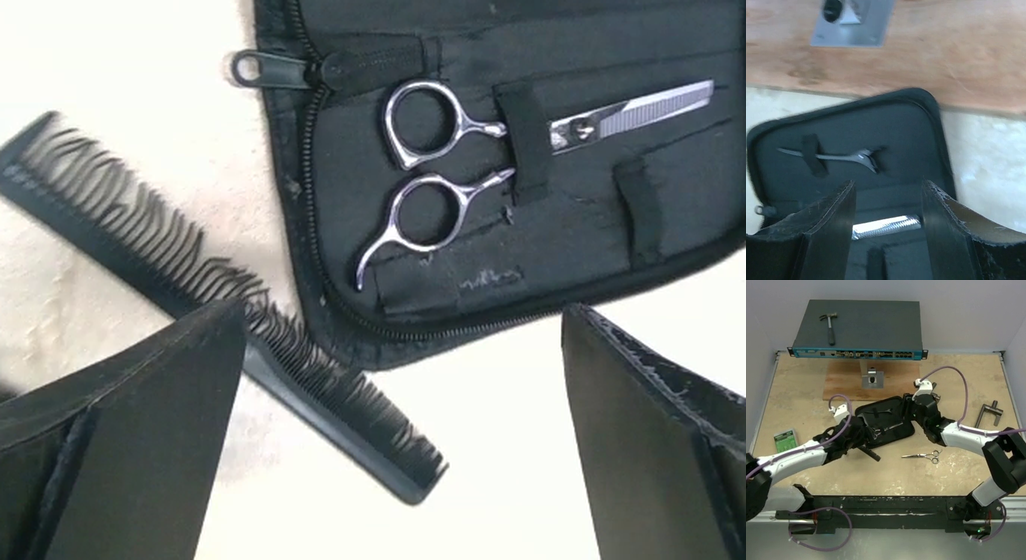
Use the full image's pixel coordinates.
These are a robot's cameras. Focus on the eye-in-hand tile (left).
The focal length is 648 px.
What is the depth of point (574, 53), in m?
0.232
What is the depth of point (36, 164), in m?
0.163
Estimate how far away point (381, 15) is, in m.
0.190
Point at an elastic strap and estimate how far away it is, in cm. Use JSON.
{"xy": [526, 115], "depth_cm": 22.2}
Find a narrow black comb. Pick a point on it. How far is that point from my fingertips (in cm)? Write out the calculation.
Where the fingertips would meet: pixel (400, 316), depth ≈ 14.8 cm
Narrow black comb: pixel (179, 265), depth ≈ 18.3 cm
Forward = object depth - fingertip depth = 18.3 - 14.8 = 3.5 cm
Right of the fingertips ≈ -6.5 cm
Down from the fingertips ≈ -0.9 cm
Distance = √(forward² + right² + down²) = √(3.5² + (-6.5)² + (-0.9)²) = 7.4 cm
